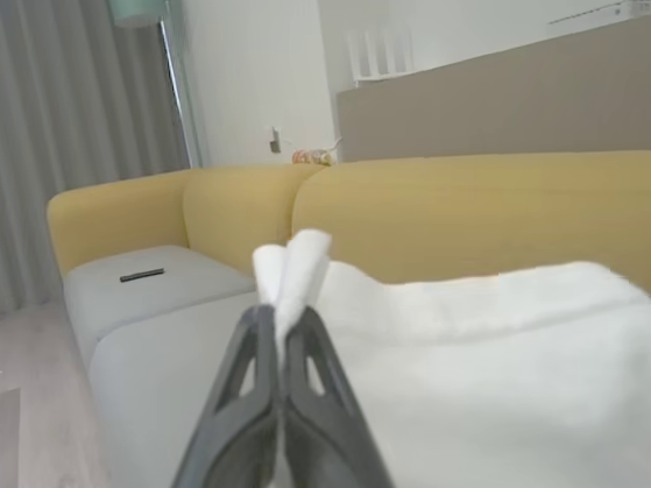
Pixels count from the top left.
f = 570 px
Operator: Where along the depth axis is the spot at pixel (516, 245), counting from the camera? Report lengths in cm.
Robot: 91.5 centimetres.
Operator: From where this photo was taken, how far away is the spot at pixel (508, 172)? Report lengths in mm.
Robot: 992 millimetres from the camera.
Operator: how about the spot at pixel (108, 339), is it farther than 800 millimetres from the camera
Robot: Yes.
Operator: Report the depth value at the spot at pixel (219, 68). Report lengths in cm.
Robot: Approximately 280.4 centimetres.
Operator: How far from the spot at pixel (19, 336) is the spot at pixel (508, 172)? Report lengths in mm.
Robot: Estimated: 2658 millimetres.
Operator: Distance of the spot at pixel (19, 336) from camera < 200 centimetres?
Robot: No.
